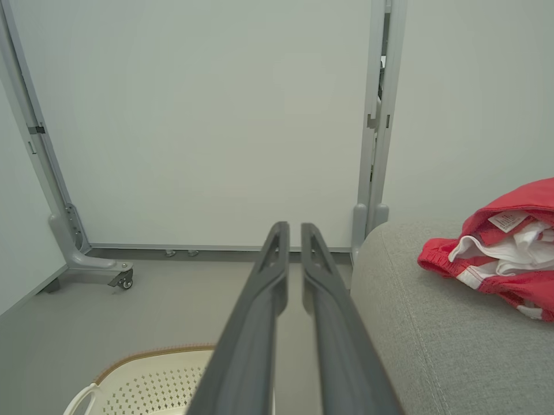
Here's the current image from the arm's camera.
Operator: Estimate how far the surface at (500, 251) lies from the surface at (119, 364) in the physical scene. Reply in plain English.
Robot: It's about 58.8cm.
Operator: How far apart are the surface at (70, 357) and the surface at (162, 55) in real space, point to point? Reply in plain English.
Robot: ~79.9cm
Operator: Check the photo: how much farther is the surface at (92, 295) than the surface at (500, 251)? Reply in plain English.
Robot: By about 59.4cm.
